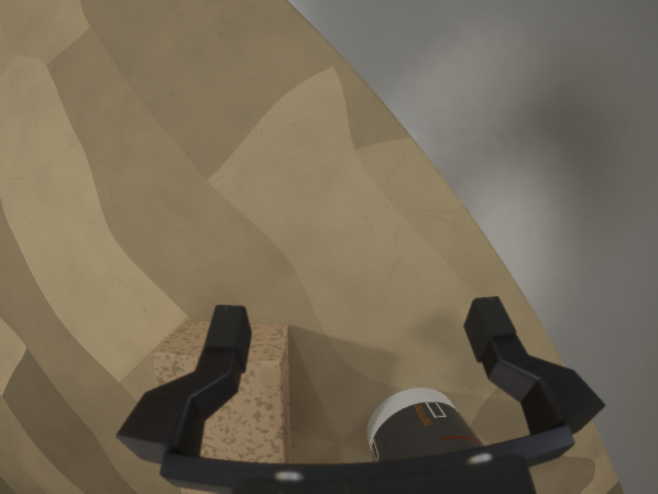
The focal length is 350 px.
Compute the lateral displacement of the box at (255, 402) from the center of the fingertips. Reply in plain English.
3.7 cm to the left, roughly.
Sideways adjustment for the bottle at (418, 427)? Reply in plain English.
For the bottle at (418, 427): 2.8 cm to the right.
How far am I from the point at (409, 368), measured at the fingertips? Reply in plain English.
roughly 8.7 cm
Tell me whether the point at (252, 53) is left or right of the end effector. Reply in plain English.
That's left.
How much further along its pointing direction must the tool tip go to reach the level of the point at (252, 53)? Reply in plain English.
Estimated 10.7 cm.
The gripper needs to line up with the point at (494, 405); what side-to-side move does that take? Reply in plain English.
Close to 8.6 cm to the right.
